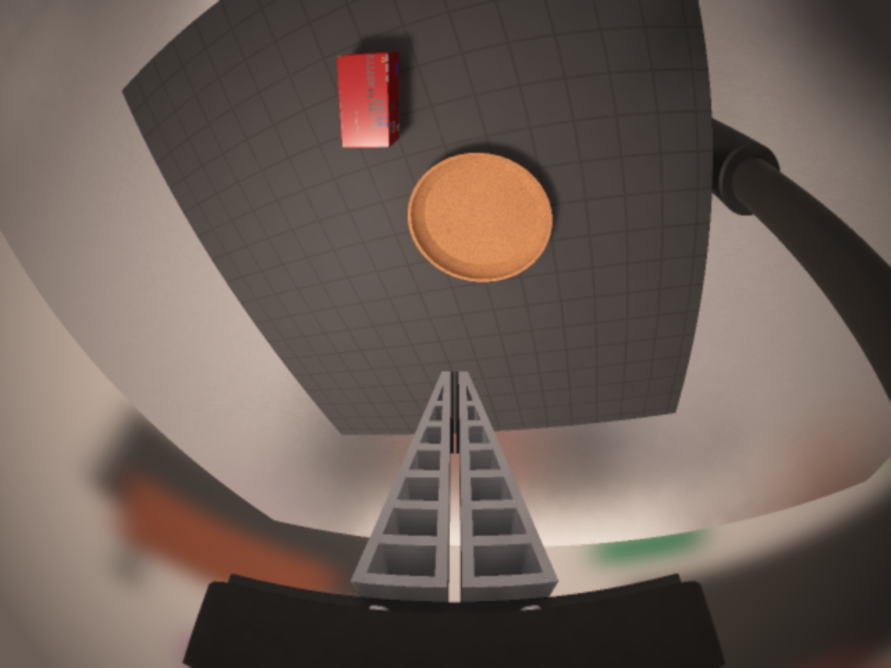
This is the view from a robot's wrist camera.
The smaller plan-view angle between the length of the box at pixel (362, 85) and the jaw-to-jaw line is 87 deg.
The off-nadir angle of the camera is 44 deg.
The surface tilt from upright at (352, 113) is 90 deg.
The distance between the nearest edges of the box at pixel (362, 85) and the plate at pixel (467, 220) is 46 mm.
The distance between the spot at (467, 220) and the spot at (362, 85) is 190 mm.
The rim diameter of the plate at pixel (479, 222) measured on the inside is 153 mm.
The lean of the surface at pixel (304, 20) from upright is 90 deg.
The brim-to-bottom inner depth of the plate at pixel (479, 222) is 14 mm.
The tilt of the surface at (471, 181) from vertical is 90 deg.
